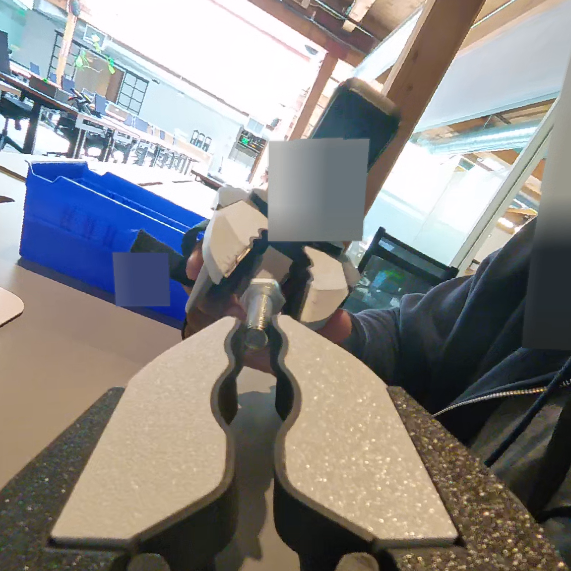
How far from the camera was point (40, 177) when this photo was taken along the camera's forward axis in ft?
1.357

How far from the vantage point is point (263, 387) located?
42.6 centimetres

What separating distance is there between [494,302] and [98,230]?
410 millimetres

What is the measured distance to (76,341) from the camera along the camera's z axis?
0.334m

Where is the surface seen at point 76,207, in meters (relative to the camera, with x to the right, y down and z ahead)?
(-0.223, -0.077, 0.428)

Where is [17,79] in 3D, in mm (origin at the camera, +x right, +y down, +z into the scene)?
(-2530, -1864, 3973)

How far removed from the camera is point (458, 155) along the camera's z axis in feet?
16.465

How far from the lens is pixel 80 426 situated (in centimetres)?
7.5

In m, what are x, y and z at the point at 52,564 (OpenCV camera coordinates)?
(-0.034, 0.041, 0.050)

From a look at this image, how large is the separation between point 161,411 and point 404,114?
2.043 meters

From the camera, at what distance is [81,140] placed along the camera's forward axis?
4690 millimetres

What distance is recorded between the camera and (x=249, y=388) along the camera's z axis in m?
0.411

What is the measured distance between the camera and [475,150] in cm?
495.7

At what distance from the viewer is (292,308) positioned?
0.180m
